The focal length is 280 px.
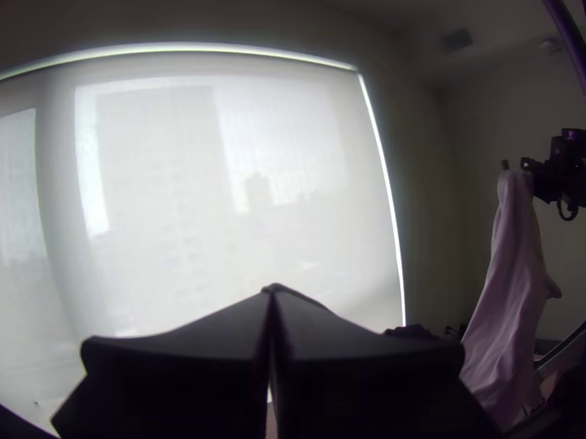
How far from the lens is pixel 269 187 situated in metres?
0.960

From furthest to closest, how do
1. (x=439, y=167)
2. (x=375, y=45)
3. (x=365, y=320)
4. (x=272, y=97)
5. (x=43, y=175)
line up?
(x=439, y=167), (x=375, y=45), (x=365, y=320), (x=272, y=97), (x=43, y=175)

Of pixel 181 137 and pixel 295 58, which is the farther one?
pixel 295 58

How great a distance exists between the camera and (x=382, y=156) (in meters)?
1.301

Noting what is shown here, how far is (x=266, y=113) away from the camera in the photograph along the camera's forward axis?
0.974 m

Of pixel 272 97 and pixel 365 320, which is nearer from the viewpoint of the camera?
pixel 272 97

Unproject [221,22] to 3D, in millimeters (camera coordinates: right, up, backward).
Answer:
(-263, 783, -883)

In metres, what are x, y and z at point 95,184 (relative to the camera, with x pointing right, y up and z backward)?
(-0.559, 0.103, -0.654)

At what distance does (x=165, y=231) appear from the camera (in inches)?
29.99

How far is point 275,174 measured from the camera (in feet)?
3.197

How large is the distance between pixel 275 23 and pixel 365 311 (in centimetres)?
133.8

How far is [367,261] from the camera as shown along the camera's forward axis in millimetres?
1196

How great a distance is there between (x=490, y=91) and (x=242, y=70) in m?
1.648

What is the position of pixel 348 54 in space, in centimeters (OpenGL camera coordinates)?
(30.2, 85.3, -125.3)

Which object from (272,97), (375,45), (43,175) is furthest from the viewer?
(375,45)

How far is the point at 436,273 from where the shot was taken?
153.7 cm

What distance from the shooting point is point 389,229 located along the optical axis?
1292 mm

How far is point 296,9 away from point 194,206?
1.088m

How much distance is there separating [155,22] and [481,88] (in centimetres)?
195.1

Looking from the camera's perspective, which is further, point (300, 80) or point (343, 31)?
point (343, 31)

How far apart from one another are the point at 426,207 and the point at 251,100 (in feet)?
3.716

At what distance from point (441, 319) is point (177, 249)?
1638 millimetres

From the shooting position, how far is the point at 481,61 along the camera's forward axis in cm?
125.9
